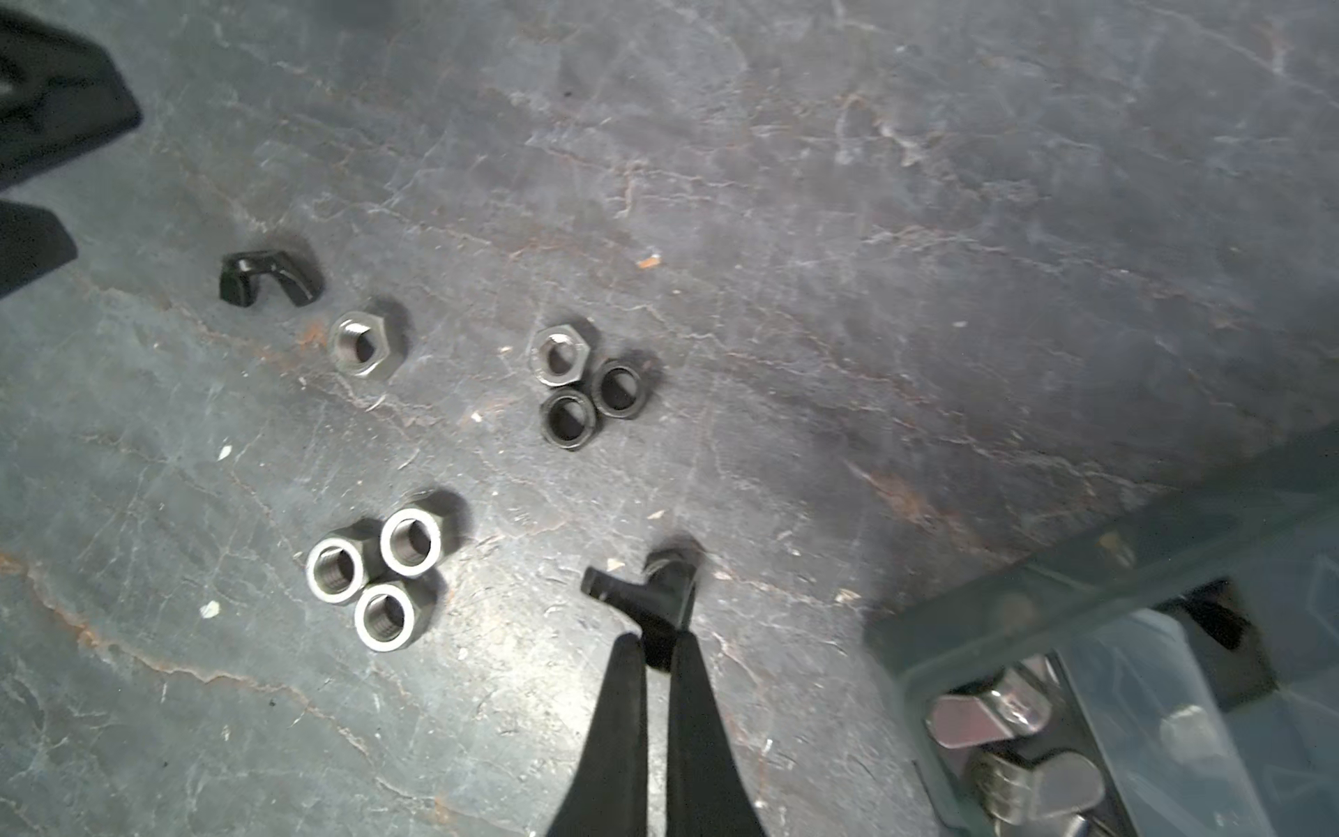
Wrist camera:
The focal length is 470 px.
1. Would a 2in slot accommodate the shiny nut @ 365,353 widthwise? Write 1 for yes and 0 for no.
1
